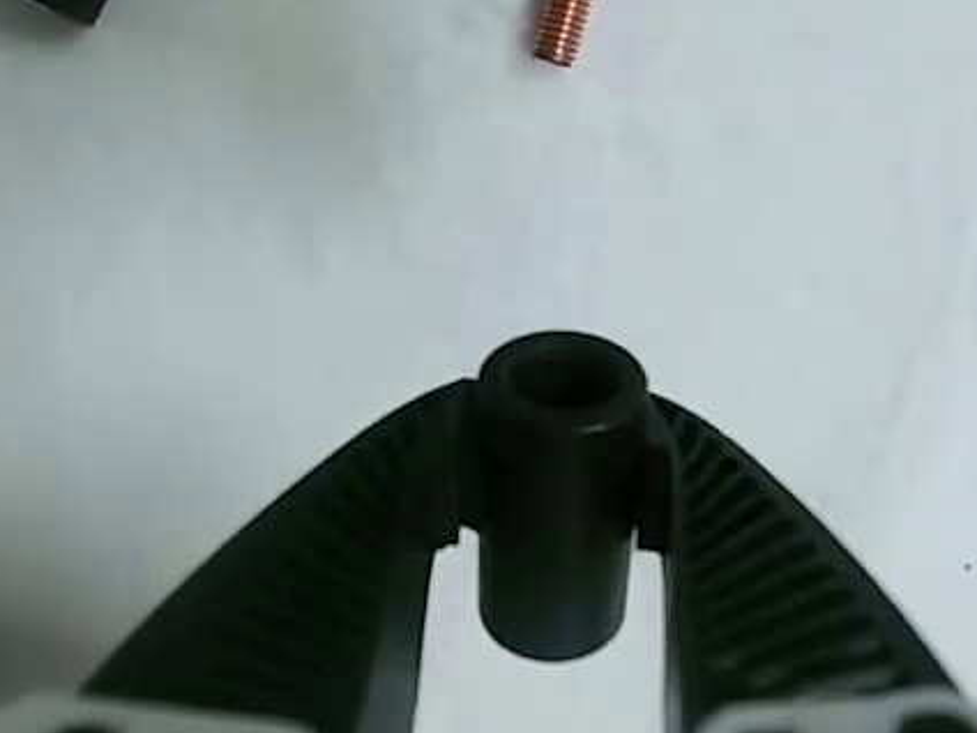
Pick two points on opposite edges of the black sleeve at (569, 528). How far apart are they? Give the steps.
True size: about 4.5 cm
Opposite edges: (567, 660), (573, 333)
Size in pixels = sqrt((573 - 567)^2 + (660 - 333)^2) = 327 px
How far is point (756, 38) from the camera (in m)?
0.21
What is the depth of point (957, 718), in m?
0.08
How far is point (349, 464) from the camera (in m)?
0.12
